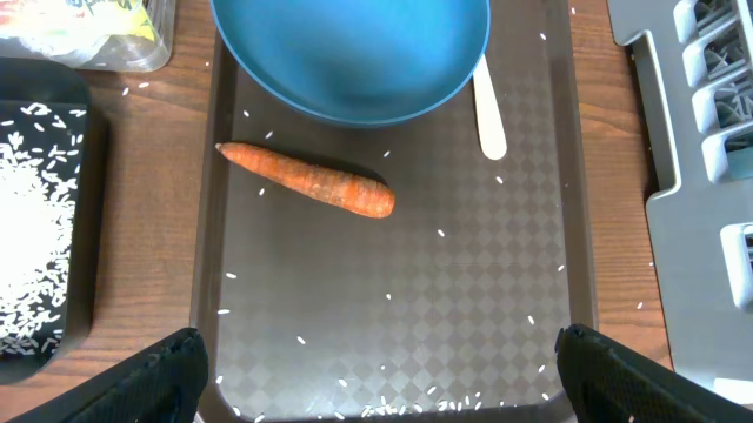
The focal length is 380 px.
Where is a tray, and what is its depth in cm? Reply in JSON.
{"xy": [304, 263], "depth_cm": 27.8}
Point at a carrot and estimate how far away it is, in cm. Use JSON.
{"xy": [344, 189], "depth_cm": 26.7}
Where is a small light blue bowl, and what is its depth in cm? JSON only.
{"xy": [365, 60], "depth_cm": 31.3}
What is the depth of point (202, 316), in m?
0.258
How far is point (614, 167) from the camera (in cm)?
34.8
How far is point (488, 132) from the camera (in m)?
0.318
